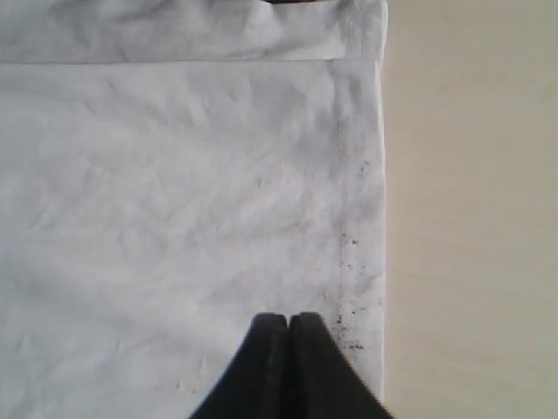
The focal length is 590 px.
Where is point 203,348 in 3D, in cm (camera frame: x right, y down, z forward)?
(-3.3, 6.1, 26.1)

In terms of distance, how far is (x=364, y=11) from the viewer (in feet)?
1.035

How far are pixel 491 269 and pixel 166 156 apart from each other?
0.163 metres

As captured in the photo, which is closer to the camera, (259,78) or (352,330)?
(352,330)

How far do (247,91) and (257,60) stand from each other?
20 millimetres

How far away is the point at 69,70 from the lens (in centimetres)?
32.1

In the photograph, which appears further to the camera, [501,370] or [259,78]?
[259,78]

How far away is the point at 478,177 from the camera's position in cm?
27.8

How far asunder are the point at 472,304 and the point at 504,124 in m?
0.091

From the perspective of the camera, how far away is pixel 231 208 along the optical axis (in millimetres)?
283

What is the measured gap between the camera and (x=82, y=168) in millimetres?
298

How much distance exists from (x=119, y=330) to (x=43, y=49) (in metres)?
0.165

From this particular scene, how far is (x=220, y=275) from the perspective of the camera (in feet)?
0.890

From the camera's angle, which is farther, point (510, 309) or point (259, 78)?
point (259, 78)

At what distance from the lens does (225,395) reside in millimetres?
86

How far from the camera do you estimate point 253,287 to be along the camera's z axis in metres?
0.268

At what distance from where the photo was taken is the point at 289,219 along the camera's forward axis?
0.912ft

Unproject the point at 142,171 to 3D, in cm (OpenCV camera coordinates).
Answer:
(-6.8, -1.9, 29.4)

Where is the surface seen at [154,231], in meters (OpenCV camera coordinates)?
(-0.059, 0.010, 0.282)

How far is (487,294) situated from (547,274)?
2.8 cm
